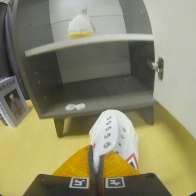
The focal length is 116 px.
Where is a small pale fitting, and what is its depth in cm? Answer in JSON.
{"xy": [75, 106], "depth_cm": 33.6}
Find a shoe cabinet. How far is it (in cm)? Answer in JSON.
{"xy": [86, 51], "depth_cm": 49.1}
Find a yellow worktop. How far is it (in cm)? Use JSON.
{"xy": [16, 150], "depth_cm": 32.6}
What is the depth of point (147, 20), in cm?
22.1
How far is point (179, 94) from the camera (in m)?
0.195
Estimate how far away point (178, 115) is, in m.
0.204
